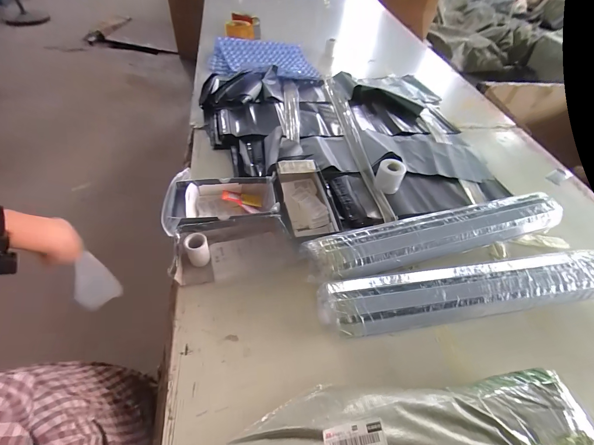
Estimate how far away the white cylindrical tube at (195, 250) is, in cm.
54.1
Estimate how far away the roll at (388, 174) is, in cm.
71.8
